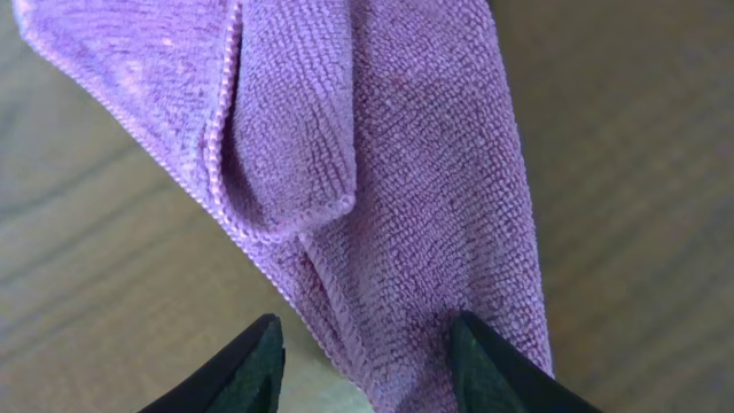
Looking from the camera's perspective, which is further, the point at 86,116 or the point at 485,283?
the point at 86,116

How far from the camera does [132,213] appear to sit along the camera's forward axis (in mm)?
130

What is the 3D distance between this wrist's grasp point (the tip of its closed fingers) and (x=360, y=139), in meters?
0.052

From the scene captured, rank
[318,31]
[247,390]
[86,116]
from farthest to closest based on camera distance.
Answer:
[86,116] > [318,31] > [247,390]

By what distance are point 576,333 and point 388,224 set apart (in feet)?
0.172

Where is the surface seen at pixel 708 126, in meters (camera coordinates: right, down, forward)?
(0.079, -0.018, 0.085)

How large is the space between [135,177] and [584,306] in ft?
0.474

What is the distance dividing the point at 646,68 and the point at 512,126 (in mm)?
34

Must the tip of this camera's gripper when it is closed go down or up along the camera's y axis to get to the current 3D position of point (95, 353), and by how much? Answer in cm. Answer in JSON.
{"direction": "down", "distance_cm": 1.8}

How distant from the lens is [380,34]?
9.5 centimetres

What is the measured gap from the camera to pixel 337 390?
4.13 inches

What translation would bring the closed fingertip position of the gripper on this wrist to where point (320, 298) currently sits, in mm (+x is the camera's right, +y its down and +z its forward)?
(-12, -9, 8)

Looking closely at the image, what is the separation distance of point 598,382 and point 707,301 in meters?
0.030

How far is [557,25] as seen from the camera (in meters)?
0.095

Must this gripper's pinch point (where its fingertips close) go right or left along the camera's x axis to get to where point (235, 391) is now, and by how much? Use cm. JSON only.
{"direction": "left", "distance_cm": 2.2}

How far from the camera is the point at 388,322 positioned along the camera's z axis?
9.5cm

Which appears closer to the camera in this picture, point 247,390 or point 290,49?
point 247,390

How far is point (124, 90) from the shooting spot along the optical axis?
12.5cm

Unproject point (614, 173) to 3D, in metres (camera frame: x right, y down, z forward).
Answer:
(0.061, -0.008, 0.089)

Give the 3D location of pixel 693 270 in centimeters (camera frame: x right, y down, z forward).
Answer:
(7.5, 1.5, 8.4)

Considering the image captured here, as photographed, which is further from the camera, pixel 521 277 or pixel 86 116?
pixel 86 116

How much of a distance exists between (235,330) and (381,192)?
0.065 meters

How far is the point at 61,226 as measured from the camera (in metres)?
0.140

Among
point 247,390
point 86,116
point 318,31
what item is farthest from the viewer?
point 86,116

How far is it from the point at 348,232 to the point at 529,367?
0.169 ft

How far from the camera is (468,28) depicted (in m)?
0.094

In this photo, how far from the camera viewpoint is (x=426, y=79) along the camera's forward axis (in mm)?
94
